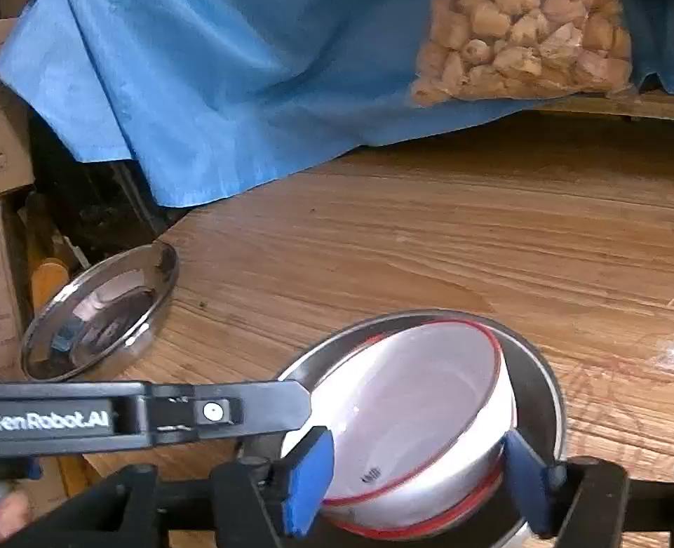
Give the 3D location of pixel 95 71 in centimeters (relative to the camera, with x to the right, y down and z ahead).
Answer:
(-24.4, -19.9, 44.7)

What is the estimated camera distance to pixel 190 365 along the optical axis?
33.5 cm

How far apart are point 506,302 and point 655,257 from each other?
97 millimetres

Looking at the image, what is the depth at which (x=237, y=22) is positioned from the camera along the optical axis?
0.48m

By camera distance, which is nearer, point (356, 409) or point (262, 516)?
point (262, 516)

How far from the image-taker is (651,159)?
34.9 cm

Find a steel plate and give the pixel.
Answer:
(540, 386)

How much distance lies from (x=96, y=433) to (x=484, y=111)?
13.29 inches

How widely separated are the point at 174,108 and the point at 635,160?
1.437 ft

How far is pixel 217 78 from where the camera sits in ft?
1.67

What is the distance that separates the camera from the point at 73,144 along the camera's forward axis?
438mm

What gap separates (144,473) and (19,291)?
0.55 m

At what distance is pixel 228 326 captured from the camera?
355 mm

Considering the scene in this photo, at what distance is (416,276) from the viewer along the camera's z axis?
12.94 inches

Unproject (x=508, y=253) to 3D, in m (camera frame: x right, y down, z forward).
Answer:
(0.108, -0.014, 0.316)

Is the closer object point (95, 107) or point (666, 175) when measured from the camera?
point (666, 175)

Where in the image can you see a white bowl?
[410,422]

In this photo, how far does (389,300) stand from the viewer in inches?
12.52
